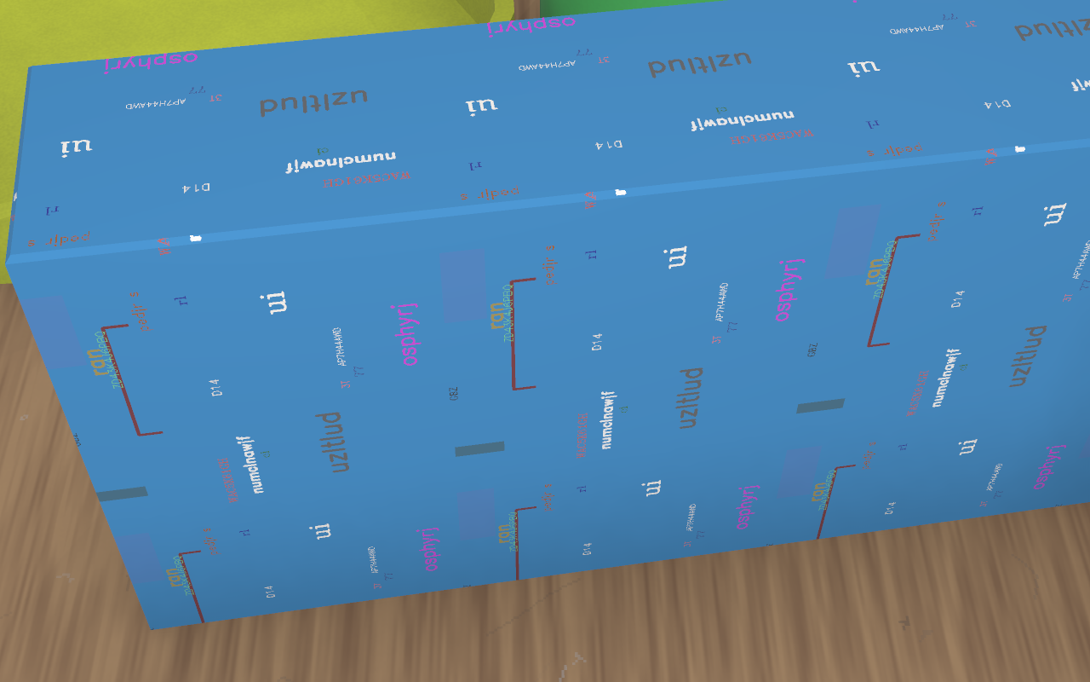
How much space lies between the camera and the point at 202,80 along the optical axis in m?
0.202

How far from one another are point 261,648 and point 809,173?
12.5 centimetres

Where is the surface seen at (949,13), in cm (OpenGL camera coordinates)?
(6.0, 4.8, -21.3)

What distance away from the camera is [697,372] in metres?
0.218

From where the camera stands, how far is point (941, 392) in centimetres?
23.2

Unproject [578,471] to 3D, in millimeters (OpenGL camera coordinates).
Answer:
(5, -21, -233)

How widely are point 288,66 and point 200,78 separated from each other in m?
0.012

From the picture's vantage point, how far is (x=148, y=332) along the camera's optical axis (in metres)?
0.193

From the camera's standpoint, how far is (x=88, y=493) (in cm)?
26.7

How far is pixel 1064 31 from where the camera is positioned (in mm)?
210

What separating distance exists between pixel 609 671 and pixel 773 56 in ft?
0.346

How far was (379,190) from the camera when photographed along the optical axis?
0.188 m

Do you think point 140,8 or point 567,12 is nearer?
point 567,12

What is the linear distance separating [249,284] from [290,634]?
0.083 m

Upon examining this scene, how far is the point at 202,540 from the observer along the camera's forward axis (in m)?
0.230

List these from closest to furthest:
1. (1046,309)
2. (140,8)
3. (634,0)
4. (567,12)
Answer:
(1046,309) → (634,0) → (567,12) → (140,8)

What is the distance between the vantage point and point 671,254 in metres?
0.198

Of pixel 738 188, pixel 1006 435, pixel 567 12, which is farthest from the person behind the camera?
pixel 567 12

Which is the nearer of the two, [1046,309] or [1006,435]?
[1046,309]

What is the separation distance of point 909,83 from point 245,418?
0.106 meters

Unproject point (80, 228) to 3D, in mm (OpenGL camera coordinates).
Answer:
(-59, 14, -183)
